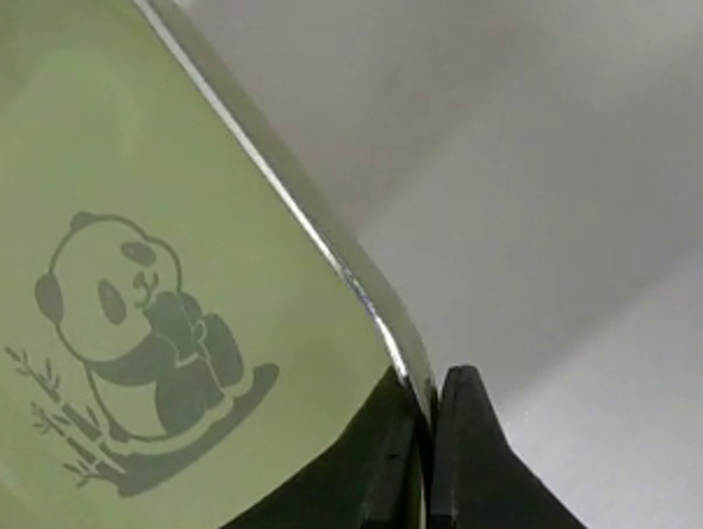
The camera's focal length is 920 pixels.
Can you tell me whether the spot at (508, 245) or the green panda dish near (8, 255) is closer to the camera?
the green panda dish near (8, 255)
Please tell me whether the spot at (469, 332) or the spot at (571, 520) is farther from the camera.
the spot at (469, 332)
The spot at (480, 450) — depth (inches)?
4.0 inches
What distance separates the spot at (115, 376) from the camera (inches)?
7.9 inches
